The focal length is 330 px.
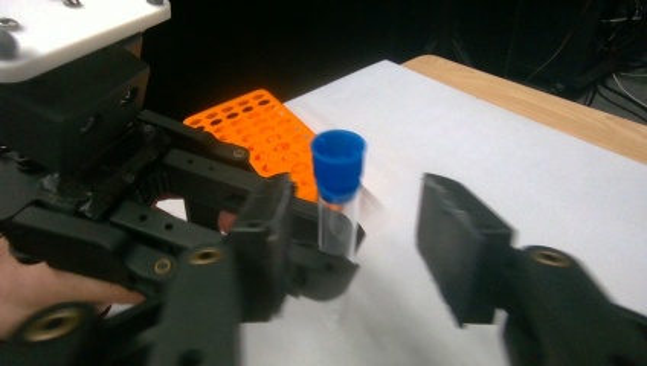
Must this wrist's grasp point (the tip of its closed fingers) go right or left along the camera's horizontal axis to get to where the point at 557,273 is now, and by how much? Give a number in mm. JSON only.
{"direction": "right", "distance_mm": 37}

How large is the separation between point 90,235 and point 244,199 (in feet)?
0.196

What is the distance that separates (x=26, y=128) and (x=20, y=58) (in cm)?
2.6

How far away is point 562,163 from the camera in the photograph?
33.2cm

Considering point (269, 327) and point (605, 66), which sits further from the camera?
point (605, 66)

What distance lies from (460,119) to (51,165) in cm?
41.0

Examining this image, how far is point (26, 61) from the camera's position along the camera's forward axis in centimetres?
9.7

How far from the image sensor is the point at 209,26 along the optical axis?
0.897m

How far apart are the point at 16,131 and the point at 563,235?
1.142 ft

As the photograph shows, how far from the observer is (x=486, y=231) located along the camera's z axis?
0.241 feet

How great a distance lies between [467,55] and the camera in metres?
1.478

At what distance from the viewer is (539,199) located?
0.304 meters

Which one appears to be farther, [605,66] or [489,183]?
[605,66]

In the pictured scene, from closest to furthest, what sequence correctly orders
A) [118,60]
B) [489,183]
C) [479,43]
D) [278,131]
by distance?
[118,60] < [489,183] < [278,131] < [479,43]

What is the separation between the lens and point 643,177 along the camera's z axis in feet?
0.990

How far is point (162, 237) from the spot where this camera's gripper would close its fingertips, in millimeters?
69

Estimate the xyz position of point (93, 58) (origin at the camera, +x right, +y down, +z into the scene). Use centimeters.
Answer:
(-9.0, -4.9, 12.9)

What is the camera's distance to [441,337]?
0.231 meters

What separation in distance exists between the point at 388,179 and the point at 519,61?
1.353 metres

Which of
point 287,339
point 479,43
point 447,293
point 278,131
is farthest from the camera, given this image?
point 479,43

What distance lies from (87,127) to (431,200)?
4.90 inches

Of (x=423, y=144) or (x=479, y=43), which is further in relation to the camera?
(x=479, y=43)

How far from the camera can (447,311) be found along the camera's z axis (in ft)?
0.797

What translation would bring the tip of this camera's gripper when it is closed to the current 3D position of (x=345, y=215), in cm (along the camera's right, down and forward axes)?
(-0.1, 0.5, 0.8)

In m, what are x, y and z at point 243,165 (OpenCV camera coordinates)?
(-0.038, -0.008, 0.157)

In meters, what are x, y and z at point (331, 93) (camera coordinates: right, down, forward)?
(0.014, -0.142, 0.529)

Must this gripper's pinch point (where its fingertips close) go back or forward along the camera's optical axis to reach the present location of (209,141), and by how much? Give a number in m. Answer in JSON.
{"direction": "forward", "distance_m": 0.047}
